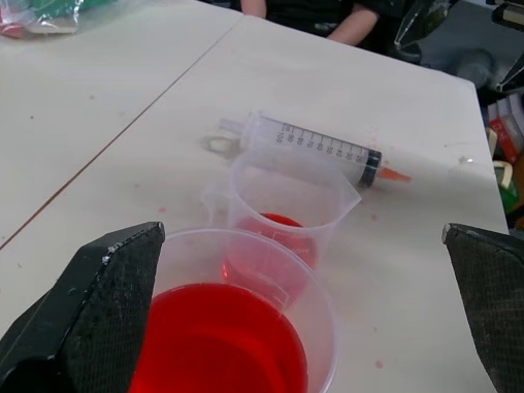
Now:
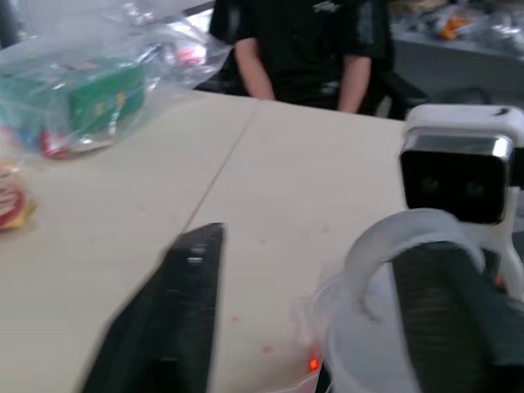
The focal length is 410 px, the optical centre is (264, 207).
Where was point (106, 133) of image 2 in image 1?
[69, 19]
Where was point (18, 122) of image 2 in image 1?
out of view
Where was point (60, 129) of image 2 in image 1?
[13, 2]
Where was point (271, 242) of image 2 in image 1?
[219, 147]
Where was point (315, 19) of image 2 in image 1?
out of view
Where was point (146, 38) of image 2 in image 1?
out of view
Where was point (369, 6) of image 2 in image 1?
out of view
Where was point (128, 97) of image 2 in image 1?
out of view
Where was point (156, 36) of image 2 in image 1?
out of view
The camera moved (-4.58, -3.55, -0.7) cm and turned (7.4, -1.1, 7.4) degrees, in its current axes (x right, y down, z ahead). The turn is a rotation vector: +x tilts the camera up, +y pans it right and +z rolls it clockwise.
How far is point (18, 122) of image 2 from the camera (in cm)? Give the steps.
In image 1: out of view, so can't triangulate
Depth ~ 46.4 cm
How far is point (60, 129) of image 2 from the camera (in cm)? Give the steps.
In image 1: (13, 2)
Lens distortion: small
Without the rotation = (13, 2) rotated by (-7.4, 1.1, -7.4) degrees = (16, 97)
Shift in x = 16 - 60 = -44 px
Pixels from centre = 16 - 264 = -248 px
Depth = (focal length * move right - pixels from centre * move ahead) / shift = (410 * (-4.58) - (-248) * (-0.7)) / (-44) = (-1877.8 - 173.6) / (-44) = -2051.4 / (-44) = 46.6 cm
